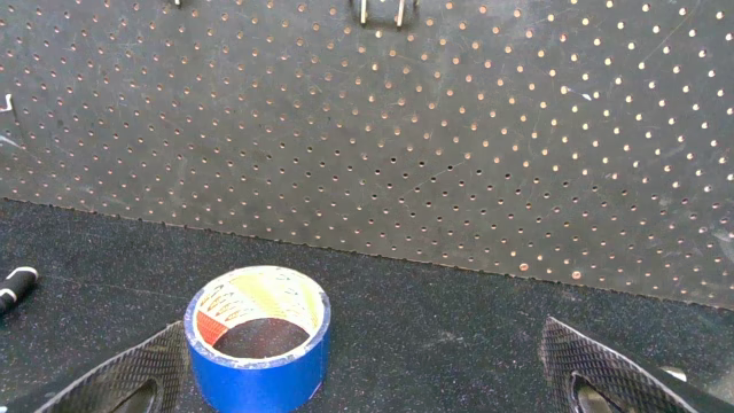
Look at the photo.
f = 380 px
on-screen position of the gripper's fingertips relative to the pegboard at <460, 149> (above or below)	Below.
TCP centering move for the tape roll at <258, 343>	8.2 cm left, 14.6 cm down.
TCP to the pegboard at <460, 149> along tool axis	24.1 cm.
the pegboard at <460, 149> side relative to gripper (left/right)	Right.
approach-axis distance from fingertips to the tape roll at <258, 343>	12.4 cm.
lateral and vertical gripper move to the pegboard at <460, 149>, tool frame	7.8 cm right, 3.5 cm down.
